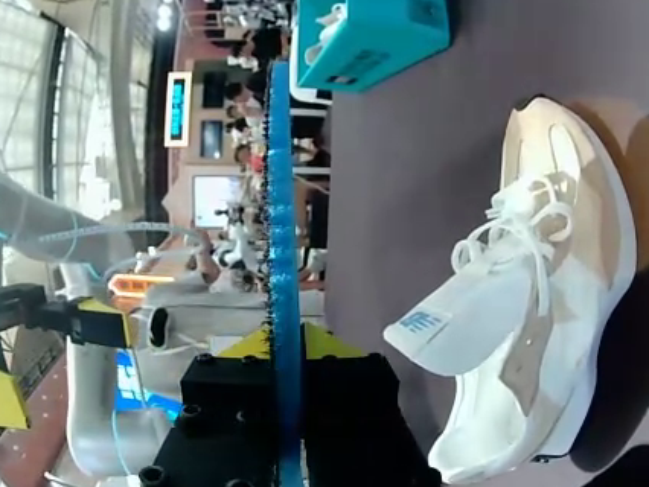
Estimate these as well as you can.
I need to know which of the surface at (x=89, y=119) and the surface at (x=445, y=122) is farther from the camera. the surface at (x=89, y=119)
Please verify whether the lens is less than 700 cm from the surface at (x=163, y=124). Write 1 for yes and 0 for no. 1
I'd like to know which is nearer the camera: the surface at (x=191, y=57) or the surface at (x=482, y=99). the surface at (x=482, y=99)
